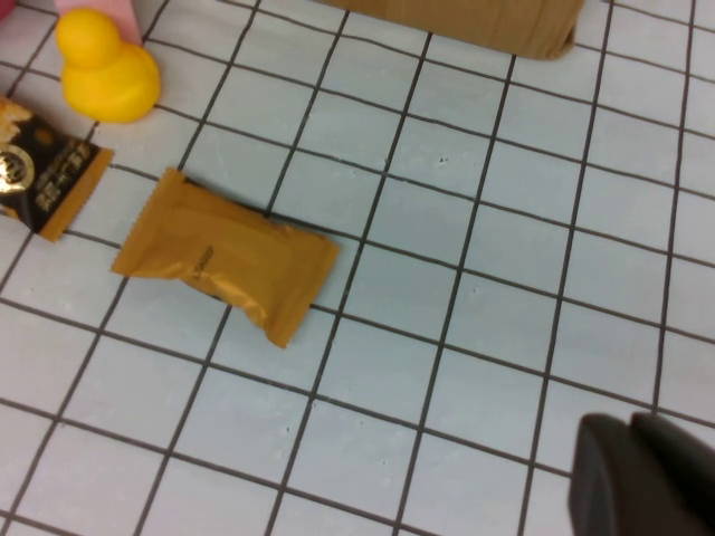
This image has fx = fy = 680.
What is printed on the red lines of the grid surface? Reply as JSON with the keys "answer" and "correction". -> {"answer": null, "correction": "The grid lines are dark, not red, and nothing is visibly printed on them."}
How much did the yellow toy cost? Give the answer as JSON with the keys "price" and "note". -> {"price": null, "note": "The photo can't show what the yellow toy cost."}
From where this photo was taken, how far away is the duck at [106, 67]? Answer in inches. Return JSON. -> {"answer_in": 12.7}
Give me the depth of the point at [225, 255]. Answer in inches. Return JSON. -> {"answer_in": 11.5}
Depth reading at the white gridded table at [480, 280]? Answer in inches. Return JSON. -> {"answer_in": 12.7}
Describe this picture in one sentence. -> A white surface with a dark grid holds a shiny golden-orange wrapped packet, a partly visible black and gold packet, a yellow rubber-duck-like toy and part of a brown cardboard-like object, with a dark blurry shape at the lower right.
